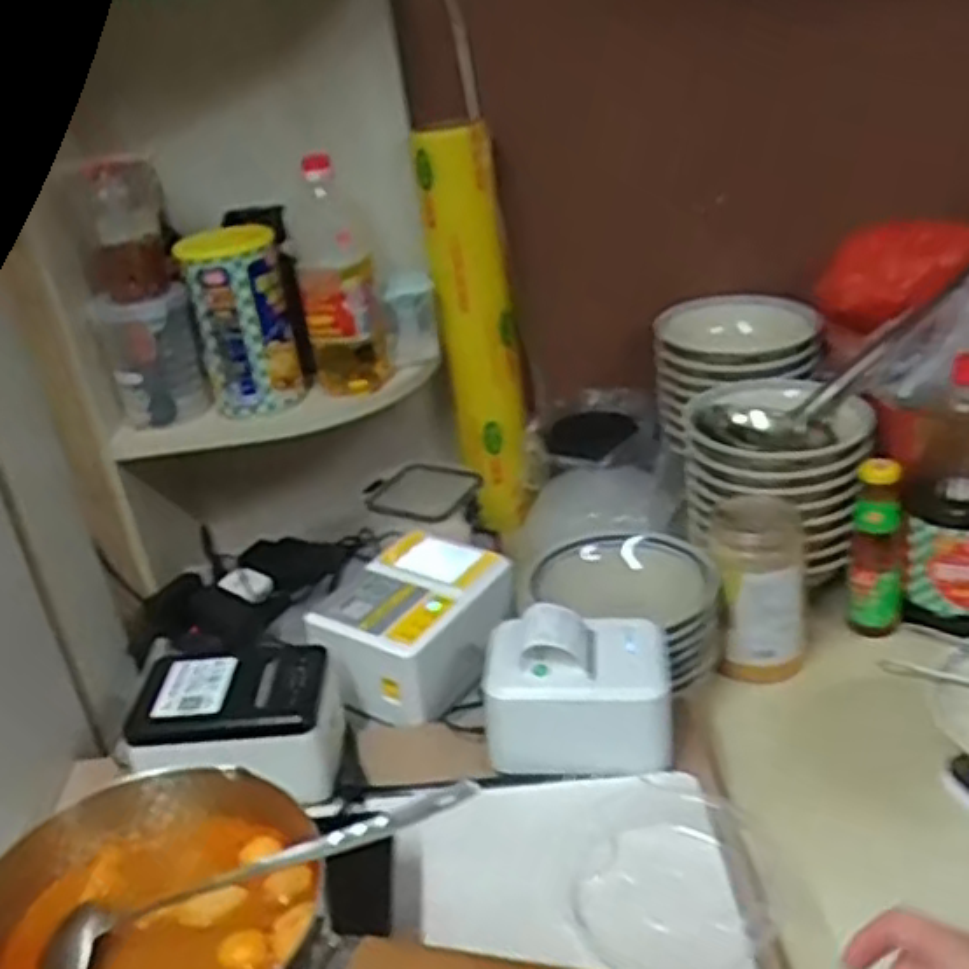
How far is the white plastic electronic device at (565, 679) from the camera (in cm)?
80.6
